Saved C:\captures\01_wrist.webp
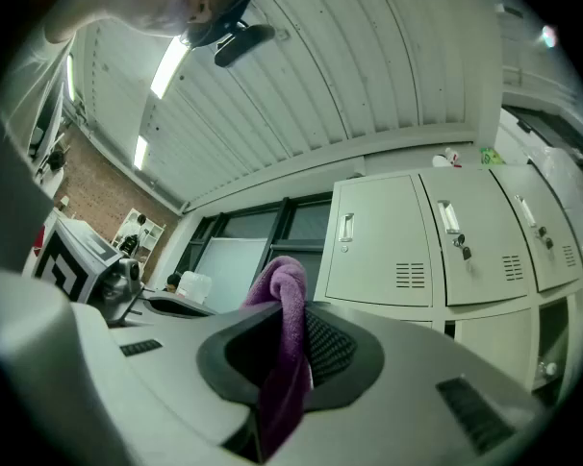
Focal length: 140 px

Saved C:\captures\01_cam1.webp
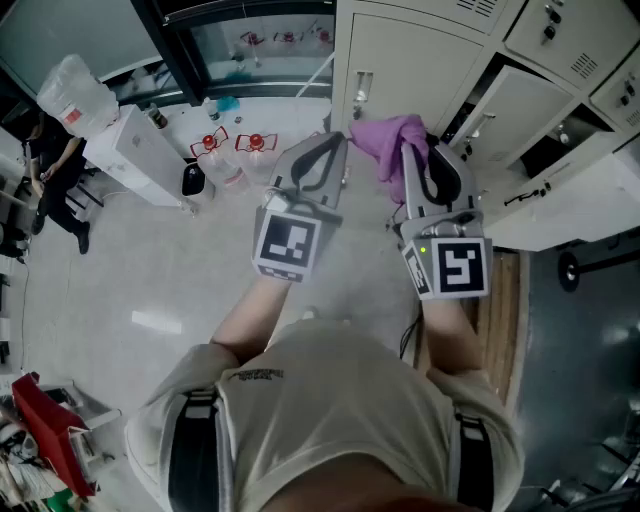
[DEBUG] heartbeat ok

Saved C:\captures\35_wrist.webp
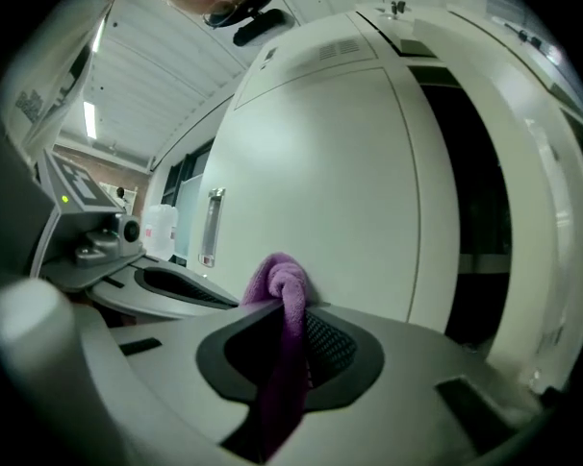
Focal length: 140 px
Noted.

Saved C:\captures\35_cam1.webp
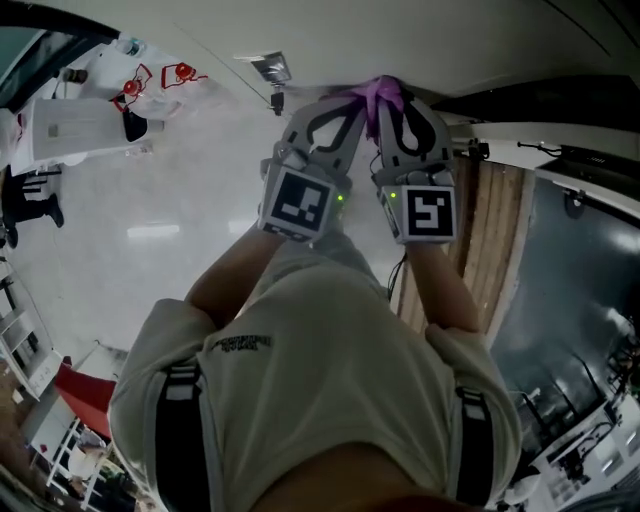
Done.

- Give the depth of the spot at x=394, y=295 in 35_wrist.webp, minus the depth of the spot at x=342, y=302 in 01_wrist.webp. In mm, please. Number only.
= -250
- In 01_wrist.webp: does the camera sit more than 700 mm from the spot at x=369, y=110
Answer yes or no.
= yes
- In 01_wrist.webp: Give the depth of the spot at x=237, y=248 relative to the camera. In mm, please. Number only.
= 2013
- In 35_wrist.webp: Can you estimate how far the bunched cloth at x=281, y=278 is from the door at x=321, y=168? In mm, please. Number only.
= 96
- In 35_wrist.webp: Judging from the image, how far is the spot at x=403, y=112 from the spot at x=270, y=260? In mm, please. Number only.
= 177
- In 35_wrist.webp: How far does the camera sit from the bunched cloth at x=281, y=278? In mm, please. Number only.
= 103
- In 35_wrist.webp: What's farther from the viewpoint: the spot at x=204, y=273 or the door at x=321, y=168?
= spot at x=204, y=273
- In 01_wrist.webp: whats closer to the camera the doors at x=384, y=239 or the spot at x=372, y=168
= doors at x=384, y=239
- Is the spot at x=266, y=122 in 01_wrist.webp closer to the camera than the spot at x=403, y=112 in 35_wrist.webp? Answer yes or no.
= no
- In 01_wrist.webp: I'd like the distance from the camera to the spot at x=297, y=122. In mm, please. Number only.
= 1271
